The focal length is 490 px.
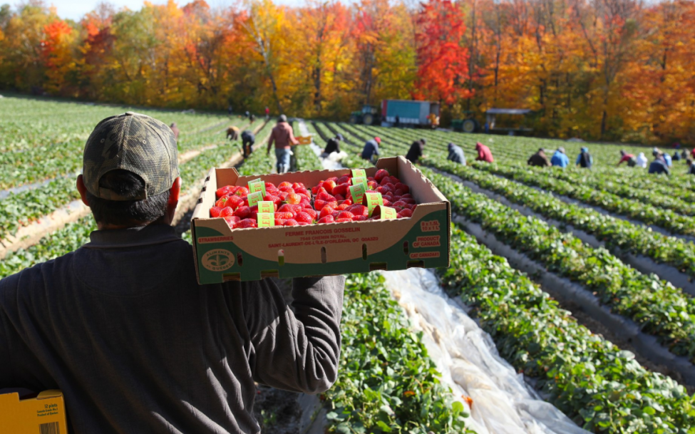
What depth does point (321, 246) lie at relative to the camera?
1859 mm

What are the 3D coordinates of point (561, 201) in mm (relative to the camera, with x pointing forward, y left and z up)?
(13254, -5708, 420)

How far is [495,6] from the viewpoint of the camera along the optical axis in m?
59.4

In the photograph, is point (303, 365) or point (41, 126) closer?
point (303, 365)

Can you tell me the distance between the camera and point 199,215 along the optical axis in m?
2.03

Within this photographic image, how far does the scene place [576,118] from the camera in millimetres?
44869

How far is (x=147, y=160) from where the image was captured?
5.63ft

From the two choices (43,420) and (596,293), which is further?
(596,293)

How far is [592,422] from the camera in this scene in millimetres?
4383

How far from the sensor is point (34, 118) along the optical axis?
35110 mm

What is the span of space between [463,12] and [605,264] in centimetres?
5414

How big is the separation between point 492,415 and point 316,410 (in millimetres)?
1549

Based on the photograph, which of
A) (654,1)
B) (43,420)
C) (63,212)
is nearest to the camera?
(43,420)

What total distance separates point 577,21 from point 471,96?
56.5 ft

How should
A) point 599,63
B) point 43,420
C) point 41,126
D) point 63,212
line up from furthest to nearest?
point 599,63
point 41,126
point 63,212
point 43,420

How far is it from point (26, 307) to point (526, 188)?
44.9 ft

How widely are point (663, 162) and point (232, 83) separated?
5361 cm

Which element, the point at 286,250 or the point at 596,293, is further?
the point at 596,293

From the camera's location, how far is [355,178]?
2.83m

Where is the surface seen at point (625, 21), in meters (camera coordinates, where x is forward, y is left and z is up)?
(45.75, -25.61, 18.01)

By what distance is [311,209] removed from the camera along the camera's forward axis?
2567 millimetres

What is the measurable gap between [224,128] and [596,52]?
115 feet

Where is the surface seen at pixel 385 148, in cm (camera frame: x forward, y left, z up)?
(2841, -221, 395)
